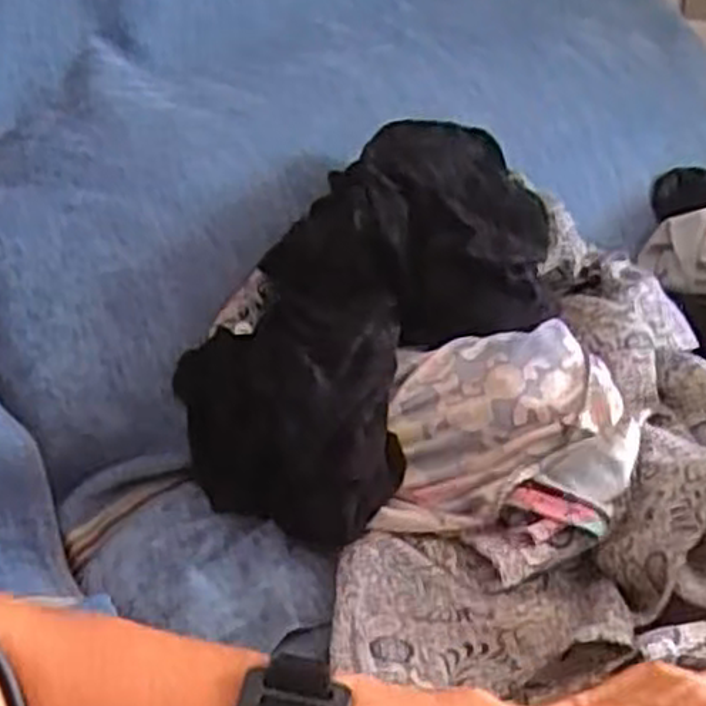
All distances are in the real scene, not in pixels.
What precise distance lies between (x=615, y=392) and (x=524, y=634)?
0.16 meters

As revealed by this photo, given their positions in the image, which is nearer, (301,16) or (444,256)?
(444,256)

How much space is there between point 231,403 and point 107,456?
10.5 cm

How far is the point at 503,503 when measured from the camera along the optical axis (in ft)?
1.77

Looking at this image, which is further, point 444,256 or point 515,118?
point 515,118

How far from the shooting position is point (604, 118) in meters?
0.86

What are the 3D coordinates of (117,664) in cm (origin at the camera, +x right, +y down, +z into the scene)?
(-7.7, 10.1, 32.9)

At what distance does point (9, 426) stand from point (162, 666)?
0.33 meters

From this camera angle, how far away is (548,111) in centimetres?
85.7

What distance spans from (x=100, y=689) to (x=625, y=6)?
87.5 cm

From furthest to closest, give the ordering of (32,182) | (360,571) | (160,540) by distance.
1. (32,182)
2. (160,540)
3. (360,571)

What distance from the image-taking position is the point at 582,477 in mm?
532

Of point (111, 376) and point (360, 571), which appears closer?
point (360, 571)

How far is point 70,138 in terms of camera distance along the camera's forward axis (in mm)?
692

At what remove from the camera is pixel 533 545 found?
0.52m

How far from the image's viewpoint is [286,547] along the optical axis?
566 millimetres

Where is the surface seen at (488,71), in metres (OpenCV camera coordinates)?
(0.119, -0.246, 0.880)

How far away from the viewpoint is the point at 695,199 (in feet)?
2.85

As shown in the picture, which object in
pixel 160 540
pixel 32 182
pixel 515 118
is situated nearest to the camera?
pixel 160 540

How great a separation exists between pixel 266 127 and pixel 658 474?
38.2cm

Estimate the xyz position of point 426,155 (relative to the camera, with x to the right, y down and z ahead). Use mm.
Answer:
(47, -128, 652)

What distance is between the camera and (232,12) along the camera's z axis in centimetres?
84.1

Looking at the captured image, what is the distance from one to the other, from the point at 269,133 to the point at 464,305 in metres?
0.24
